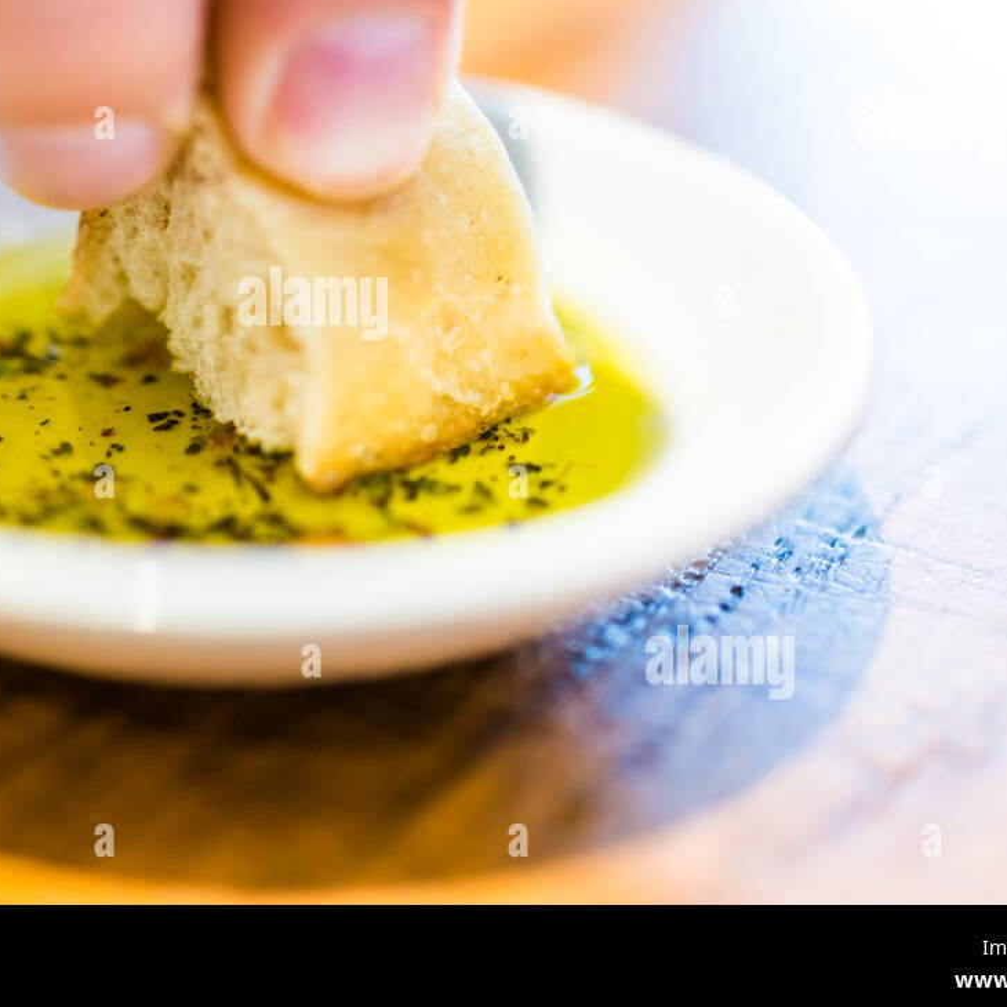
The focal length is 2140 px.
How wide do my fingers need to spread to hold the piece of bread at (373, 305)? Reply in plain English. Best guess: 3.4 cm.
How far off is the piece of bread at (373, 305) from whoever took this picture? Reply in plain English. Roughly 16.5 cm from the viewpoint.
